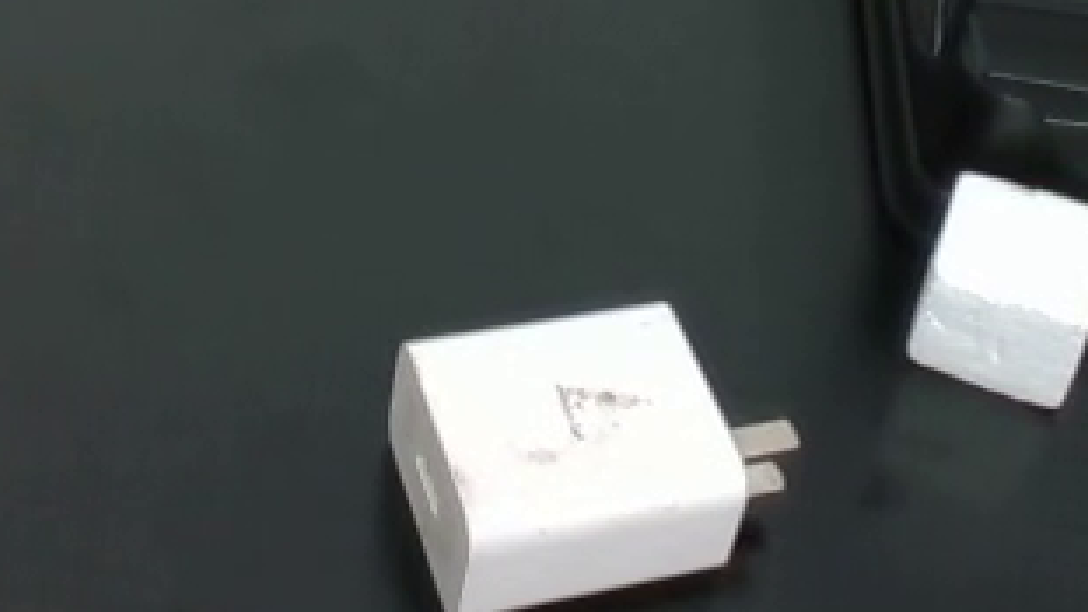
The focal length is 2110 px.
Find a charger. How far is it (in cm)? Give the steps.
Location: (568, 456)
Endpoints: (403, 488), (725, 421)
Apparent size = sqrt((725 - 403)^2 + (488 - 421)^2) = 329 px
Actual size: about 6.1 cm
Depth = focal length * actual size / apparent size = 2110 * 6.1 / 329 = 39.1 cm
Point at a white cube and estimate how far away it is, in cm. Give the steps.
Location: (1012, 288)
Endpoints: (982, 385), (1042, 195)
Apparent size = sqrt((1042 - 982)^2 + (385 - 195)^2) = 199 px
Actual size: about 4.1 cm
Depth = focal length * actual size / apparent size = 2110 * 4.1 / 199 = 43.5 cm
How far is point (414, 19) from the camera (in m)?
0.511
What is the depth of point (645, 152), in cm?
48.7
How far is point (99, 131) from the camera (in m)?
0.461
